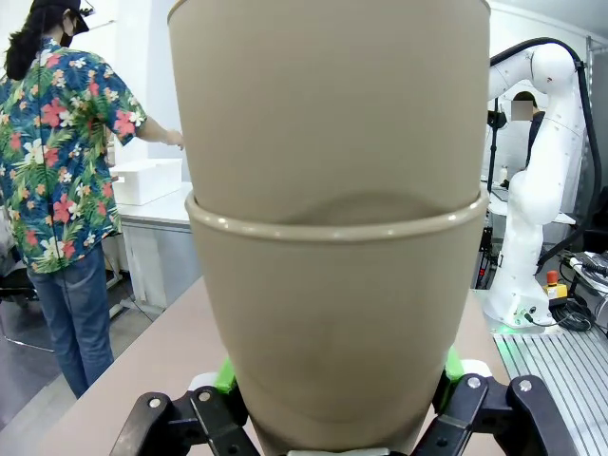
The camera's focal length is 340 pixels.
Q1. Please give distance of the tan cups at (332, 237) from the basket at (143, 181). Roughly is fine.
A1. 1456 millimetres.

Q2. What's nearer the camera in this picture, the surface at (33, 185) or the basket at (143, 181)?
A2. The surface at (33, 185).

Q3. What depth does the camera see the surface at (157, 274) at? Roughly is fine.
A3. 2064 millimetres.

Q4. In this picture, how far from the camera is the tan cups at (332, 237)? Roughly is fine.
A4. 62 millimetres.

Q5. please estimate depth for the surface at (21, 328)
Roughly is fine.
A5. 1698 millimetres.

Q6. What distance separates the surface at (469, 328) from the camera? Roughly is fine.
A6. 569 millimetres.

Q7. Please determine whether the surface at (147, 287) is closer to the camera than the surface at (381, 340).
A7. No.

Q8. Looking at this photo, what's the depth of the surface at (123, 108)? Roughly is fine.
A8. 820 millimetres.

